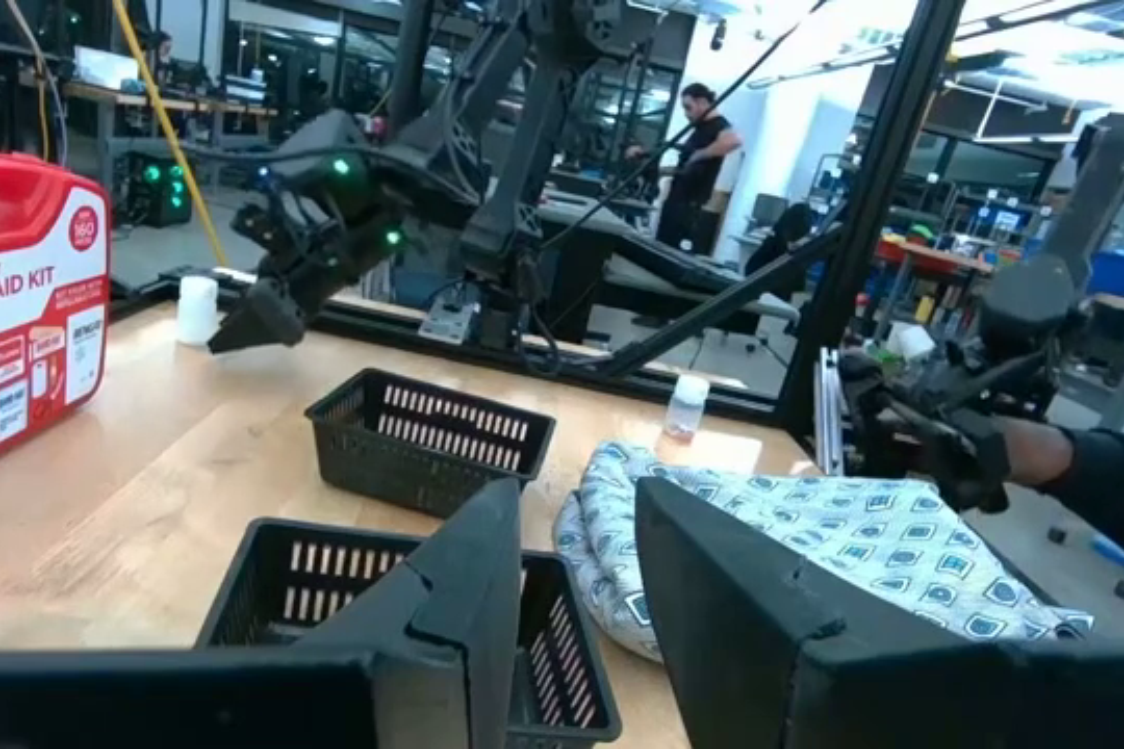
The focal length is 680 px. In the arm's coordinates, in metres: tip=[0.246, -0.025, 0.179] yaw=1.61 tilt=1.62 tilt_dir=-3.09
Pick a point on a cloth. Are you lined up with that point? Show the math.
Cloth: at (875, 529)
Spot straight below the gripper: below the image
Gap right in the image: about 0.278 m
Gap up in the image: about 0.324 m
Image right, in the arm's axes = (cos(yaw), sin(yaw)) = (cos(1.61), sin(1.61)) = (-0.039, 0.999)
Image up, in the arm's axes = (-sin(yaw), cos(yaw)) = (-0.999, -0.039)
Move = gap right * image right + gap up * image up = 0.278 * (-0.039, 0.999) + 0.324 * (-0.999, -0.039) = (-0.335, 0.265) m
Target = tip + move = (0.246, -0.025) + (-0.335, 0.265) = (-0.089, 0.240) m
Length of the move = sqrt((-0.335)^2 + 0.265^2) = 0.427 m
Lined up (within 0.02 m)? 0.427 >= 0.02, so no
